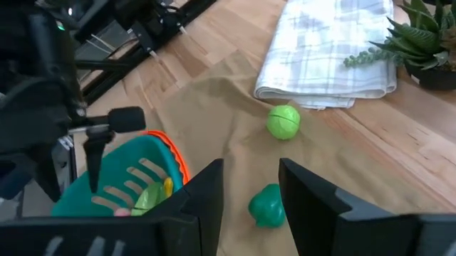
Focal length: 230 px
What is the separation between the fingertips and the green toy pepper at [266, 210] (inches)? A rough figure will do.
8 in
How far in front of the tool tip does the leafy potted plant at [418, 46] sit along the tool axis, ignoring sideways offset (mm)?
181 mm
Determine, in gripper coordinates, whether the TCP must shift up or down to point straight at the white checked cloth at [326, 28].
up
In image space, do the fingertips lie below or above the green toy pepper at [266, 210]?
above
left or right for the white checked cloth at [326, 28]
right
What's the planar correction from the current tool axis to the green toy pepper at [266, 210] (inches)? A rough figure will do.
1 in right and 5 in down
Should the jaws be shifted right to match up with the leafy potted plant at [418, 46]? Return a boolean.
true
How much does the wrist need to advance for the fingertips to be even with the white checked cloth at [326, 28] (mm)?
351 mm
